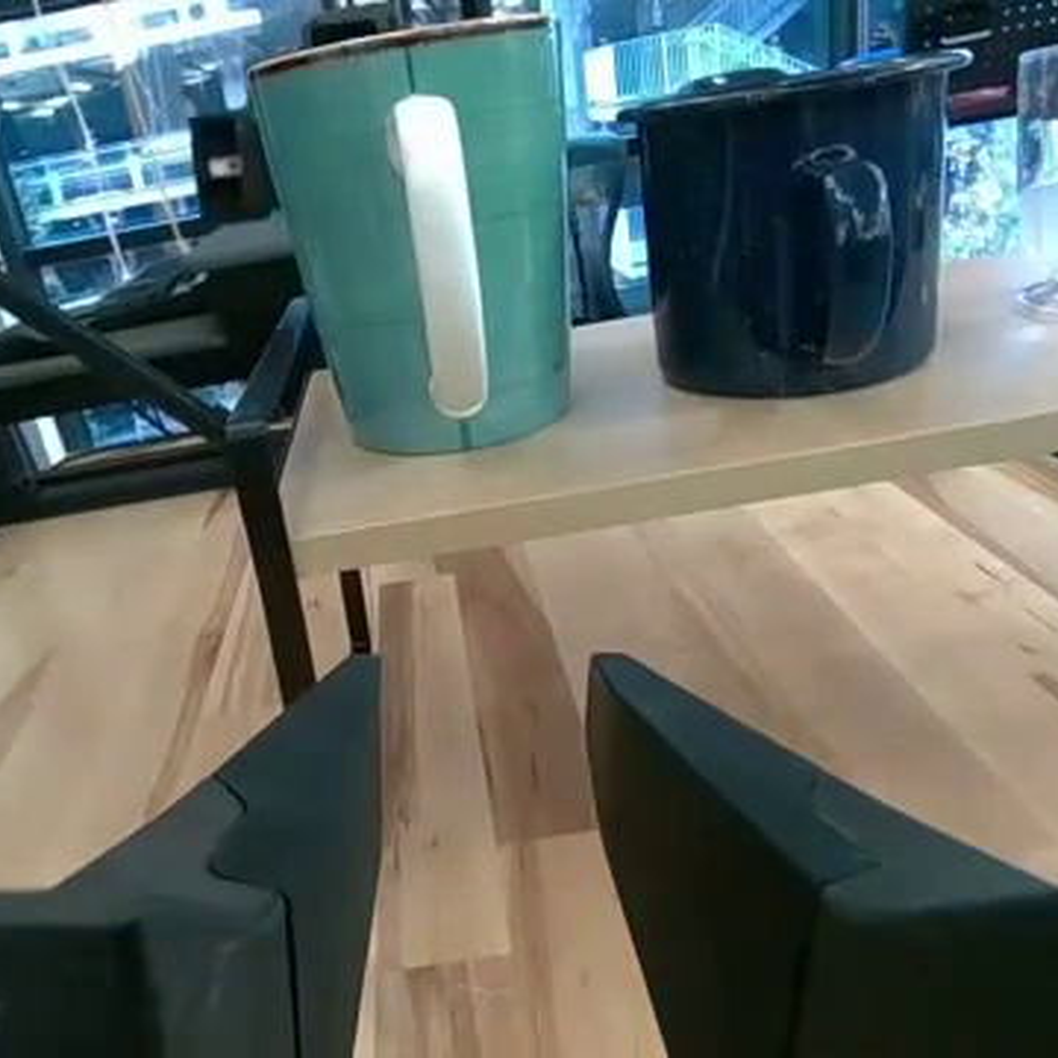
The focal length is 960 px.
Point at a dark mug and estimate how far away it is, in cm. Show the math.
Pixel: (786, 236)
Endpoints: (795, 74), (828, 393)
Apparent size = sqrt((828 - 795)^2 + (393 - 74)^2) = 321 px
Real size ≈ 9.0 cm
Depth = focal length * real size / apparent size = 960 * 9.0 / 321 = 26.9 cm
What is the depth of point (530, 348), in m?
0.29
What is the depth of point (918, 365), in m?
0.30
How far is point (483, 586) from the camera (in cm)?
53.5
